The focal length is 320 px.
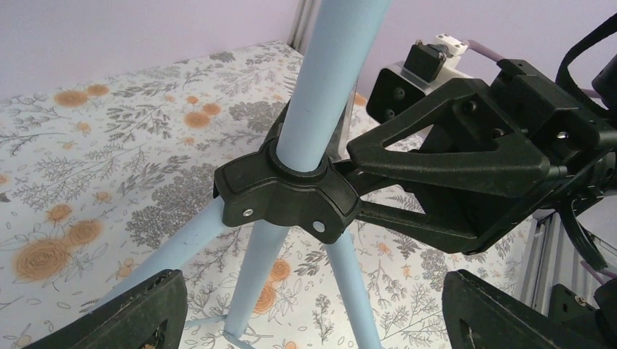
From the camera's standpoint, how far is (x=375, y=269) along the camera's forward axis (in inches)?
16.72

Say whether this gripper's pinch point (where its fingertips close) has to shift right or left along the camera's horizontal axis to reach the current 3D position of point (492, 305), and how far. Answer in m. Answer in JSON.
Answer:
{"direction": "right", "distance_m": 0.039}

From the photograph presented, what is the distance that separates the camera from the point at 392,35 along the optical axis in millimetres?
693

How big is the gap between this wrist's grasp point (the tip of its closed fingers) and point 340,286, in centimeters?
6.5

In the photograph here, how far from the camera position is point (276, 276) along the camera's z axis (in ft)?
1.23

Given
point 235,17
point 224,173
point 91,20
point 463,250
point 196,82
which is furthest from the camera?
point 235,17

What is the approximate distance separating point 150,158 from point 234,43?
38.1 centimetres

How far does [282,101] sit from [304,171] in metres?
0.52

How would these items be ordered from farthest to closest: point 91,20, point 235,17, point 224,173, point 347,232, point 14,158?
point 235,17 → point 91,20 → point 14,158 → point 347,232 → point 224,173

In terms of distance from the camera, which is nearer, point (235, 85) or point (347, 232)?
point (347, 232)

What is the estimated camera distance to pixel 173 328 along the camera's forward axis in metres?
0.09

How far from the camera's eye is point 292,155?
0.12 metres

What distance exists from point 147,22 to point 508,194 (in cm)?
58.3

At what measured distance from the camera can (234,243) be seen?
0.39 metres

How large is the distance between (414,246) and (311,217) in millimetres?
383

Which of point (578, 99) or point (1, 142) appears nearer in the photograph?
point (578, 99)

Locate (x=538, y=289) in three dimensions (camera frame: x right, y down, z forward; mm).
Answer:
(357, 182, 487)

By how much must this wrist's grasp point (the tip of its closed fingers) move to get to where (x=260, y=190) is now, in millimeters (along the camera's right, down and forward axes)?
(-21, -28, 28)

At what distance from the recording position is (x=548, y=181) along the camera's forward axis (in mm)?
135

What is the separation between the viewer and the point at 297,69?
2.409 ft

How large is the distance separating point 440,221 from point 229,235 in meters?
0.29

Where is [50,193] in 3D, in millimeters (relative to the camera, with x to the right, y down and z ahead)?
(-301, 23, 362)

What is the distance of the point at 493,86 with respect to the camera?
16.5 centimetres

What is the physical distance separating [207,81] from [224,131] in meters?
0.14

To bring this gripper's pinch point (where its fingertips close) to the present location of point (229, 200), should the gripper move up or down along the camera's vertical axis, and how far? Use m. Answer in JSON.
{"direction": "up", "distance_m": 0.024}

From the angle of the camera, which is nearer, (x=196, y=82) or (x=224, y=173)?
(x=224, y=173)

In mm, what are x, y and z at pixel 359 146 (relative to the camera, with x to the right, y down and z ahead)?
(23, -12, 145)
